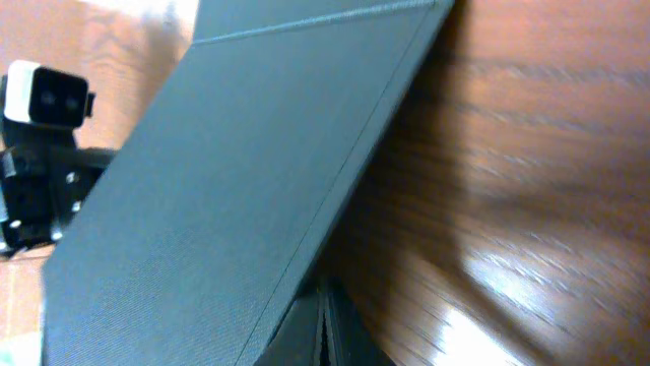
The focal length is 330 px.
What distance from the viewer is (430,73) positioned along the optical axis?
10.1 centimetres

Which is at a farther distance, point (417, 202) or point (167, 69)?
point (167, 69)

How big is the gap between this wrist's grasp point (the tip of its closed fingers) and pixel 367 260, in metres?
0.028

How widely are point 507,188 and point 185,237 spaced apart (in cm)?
11.0

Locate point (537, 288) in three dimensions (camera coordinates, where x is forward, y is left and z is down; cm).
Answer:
(7.8, -5.2, 2.6)

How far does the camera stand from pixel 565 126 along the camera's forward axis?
0.075 meters

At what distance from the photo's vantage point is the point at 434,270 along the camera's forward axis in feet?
0.321

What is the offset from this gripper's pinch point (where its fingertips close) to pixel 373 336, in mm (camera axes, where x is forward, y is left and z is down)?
(19, -18, 19)

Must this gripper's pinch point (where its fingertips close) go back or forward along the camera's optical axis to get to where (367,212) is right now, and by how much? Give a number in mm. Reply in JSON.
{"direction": "forward", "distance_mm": 23}

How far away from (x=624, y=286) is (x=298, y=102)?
0.338 feet

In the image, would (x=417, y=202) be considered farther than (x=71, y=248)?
No

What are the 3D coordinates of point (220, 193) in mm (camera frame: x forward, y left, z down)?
(125, 38, 5)

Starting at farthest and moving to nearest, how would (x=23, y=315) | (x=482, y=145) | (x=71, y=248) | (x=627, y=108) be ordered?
1. (x=23, y=315)
2. (x=71, y=248)
3. (x=482, y=145)
4. (x=627, y=108)

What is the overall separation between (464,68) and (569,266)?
0.057 meters

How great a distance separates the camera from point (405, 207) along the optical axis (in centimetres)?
10.6

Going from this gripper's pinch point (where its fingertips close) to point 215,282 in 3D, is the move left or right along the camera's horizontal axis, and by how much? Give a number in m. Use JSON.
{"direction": "left", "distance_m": 0.033}

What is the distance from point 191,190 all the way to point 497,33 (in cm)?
12.2

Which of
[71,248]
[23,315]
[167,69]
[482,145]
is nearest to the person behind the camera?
[482,145]

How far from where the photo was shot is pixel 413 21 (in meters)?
0.102

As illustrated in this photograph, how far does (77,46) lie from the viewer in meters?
0.698

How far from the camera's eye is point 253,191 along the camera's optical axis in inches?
4.50

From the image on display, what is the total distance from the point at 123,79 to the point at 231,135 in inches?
12.94

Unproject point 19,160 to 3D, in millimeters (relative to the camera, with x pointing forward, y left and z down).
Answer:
(219, 203, -14)

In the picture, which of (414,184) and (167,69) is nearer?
(414,184)

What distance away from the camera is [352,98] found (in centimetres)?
10.4

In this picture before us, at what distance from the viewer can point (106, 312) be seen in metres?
0.135

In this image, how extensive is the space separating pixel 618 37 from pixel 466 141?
0.121 feet
